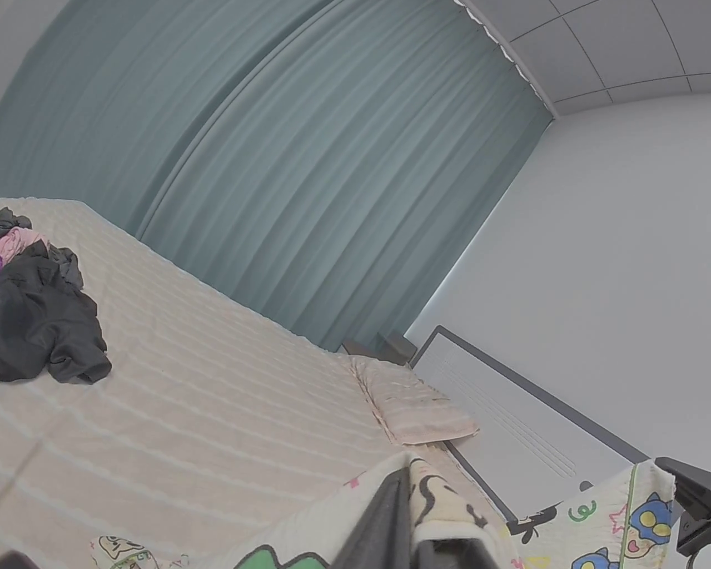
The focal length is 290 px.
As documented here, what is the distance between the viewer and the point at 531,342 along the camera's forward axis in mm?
1073

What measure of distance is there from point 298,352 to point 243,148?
3.710 feet

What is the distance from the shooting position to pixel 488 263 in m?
1.643

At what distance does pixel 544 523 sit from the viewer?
0.437 feet

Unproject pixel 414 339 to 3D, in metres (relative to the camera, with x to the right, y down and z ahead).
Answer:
(0.379, 0.357, 1.828)

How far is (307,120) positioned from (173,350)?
55.24 inches

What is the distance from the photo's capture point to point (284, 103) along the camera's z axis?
1.508 meters

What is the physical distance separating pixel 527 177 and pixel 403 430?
188.9 cm

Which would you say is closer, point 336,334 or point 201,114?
point 201,114

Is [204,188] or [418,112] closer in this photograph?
[204,188]

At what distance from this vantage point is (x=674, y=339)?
1.862 feet

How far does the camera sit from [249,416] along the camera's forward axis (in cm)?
62.2

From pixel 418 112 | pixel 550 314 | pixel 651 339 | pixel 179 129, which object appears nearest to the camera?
pixel 651 339

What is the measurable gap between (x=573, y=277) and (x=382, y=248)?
111.3cm

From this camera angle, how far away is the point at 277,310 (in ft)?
5.626

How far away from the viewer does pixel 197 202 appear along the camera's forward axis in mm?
1502

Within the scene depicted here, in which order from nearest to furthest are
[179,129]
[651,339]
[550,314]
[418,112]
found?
[651,339] → [550,314] → [179,129] → [418,112]

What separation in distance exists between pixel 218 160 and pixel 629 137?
2.352 meters

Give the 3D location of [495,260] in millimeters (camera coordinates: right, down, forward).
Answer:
(825, -161, 1601)

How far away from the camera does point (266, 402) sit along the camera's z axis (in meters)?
0.719

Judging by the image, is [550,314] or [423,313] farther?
[423,313]

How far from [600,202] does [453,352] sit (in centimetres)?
112.9

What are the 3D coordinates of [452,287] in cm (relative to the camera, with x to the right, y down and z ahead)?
(62.4, 1.0, 180.9)
